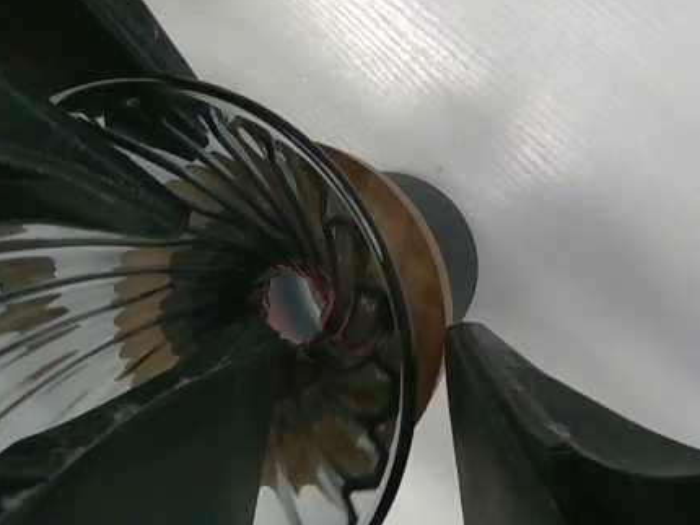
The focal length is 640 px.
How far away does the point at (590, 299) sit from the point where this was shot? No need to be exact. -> 0.29 m
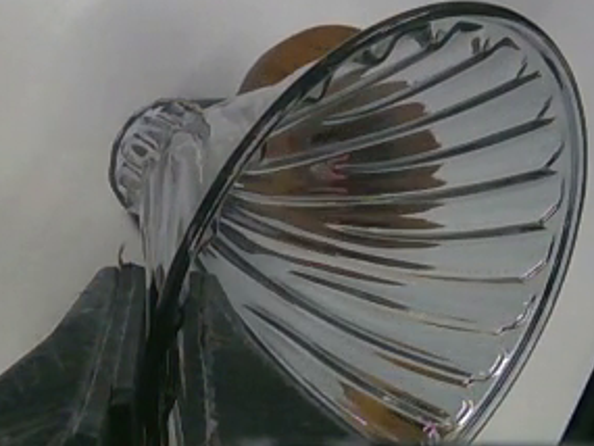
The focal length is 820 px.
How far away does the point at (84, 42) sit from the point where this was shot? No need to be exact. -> 0.43 m
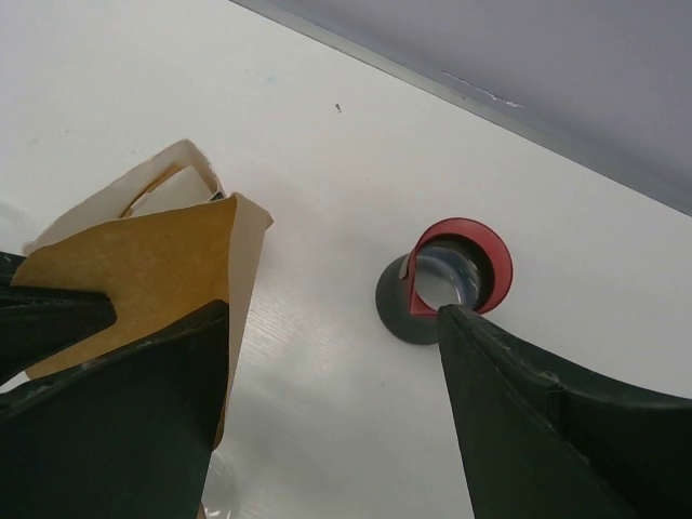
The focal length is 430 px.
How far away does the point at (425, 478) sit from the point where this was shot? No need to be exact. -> 0.38 m
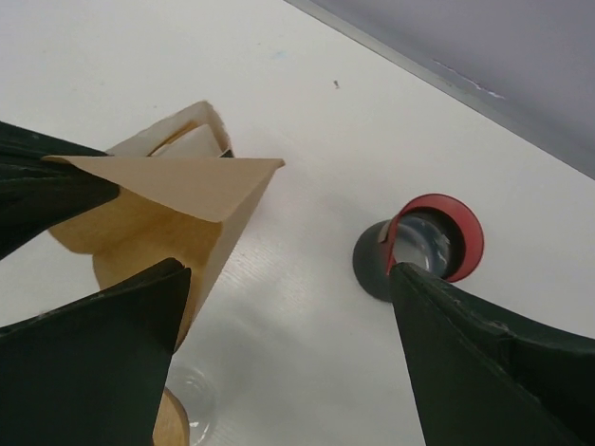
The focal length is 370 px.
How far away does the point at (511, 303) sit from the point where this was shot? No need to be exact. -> 0.41 m
